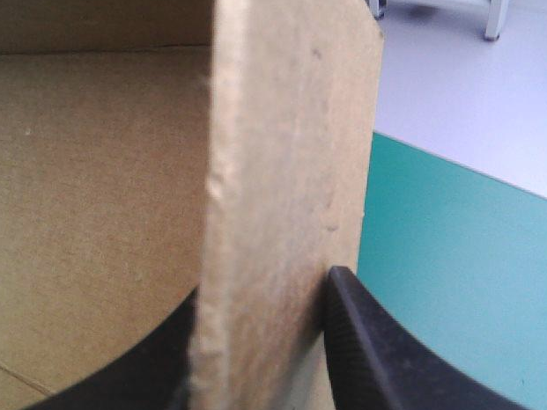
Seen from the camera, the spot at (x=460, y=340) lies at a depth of 46.0 cm.
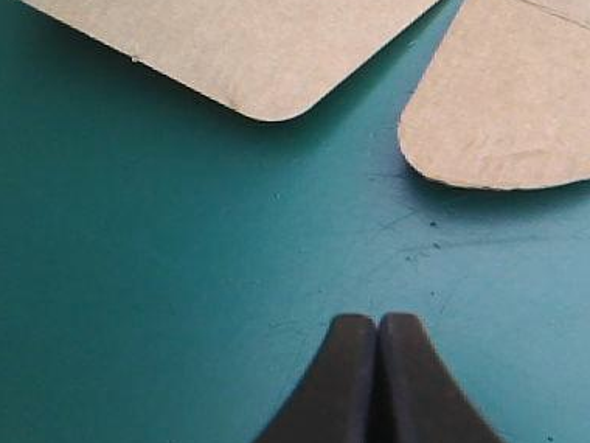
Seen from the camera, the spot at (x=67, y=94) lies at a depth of 31.7 cm.
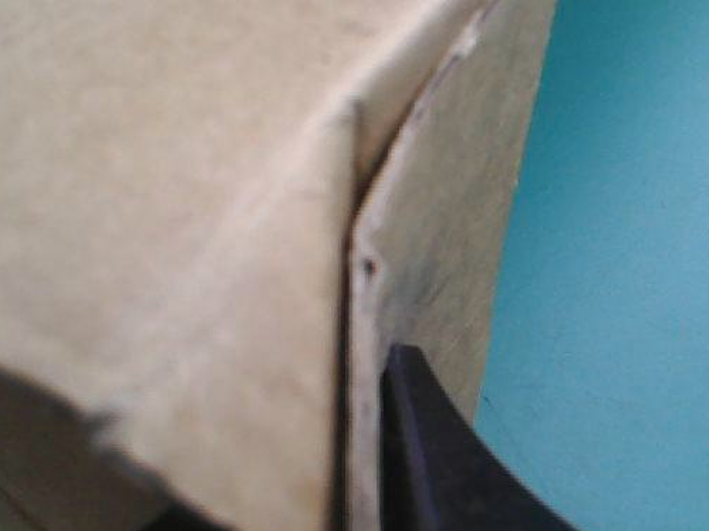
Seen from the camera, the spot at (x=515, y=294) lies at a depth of 25.5 cm.
